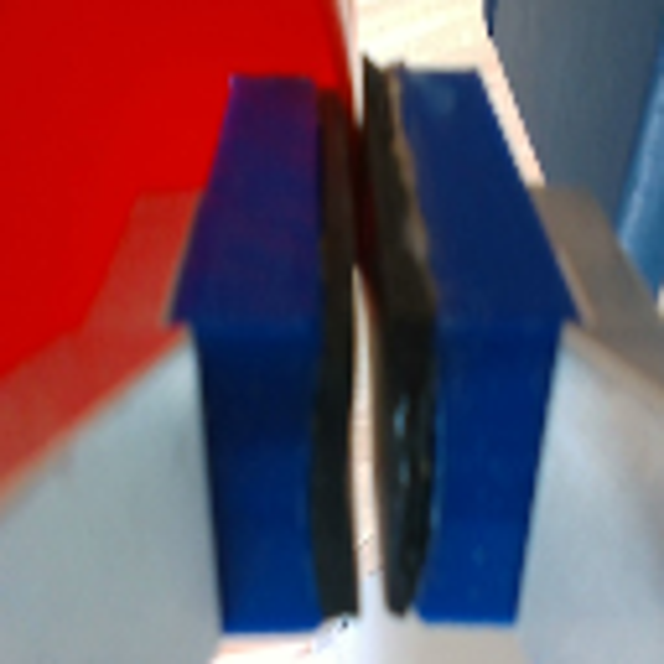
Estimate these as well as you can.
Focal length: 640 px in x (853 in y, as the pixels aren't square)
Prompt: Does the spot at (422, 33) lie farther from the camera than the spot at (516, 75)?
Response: yes

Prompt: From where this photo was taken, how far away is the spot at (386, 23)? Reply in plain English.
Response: The spot at (386, 23) sits about 0.294 metres away.

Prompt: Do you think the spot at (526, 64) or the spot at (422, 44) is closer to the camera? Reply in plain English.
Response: The spot at (526, 64) is in front.

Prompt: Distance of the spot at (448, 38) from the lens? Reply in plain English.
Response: I'd say 0.298 metres.

